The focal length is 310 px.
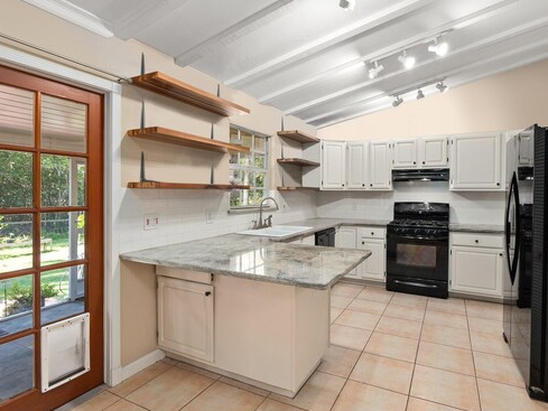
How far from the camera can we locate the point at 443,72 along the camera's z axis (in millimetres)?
3502

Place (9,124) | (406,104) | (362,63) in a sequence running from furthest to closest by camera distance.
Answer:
(406,104), (362,63), (9,124)

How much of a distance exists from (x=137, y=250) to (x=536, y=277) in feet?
9.16

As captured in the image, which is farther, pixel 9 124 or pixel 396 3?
pixel 396 3

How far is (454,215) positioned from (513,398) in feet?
8.94

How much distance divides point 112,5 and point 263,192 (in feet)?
8.18

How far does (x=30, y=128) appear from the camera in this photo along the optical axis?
1.89m

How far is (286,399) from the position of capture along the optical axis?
6.78 ft

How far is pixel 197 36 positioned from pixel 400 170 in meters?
3.22

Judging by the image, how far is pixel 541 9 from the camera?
2459mm

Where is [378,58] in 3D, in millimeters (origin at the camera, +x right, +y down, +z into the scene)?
(1030, -1443, 2875)

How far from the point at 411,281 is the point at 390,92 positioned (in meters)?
2.53

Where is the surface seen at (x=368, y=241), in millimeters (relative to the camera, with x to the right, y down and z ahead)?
(1363, 510, 4304)

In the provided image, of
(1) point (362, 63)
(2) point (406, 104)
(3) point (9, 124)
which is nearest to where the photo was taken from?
(3) point (9, 124)

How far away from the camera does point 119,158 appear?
7.41ft

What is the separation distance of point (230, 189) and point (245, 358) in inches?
63.6

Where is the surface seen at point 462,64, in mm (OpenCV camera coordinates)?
(2208, -1652, 3344)

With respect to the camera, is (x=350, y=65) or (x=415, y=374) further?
(x=350, y=65)

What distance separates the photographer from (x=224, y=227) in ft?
10.7

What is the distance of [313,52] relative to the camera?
103 inches

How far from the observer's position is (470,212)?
4.11m

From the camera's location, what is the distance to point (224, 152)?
3.14 m

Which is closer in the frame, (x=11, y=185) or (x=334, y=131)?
(x=11, y=185)
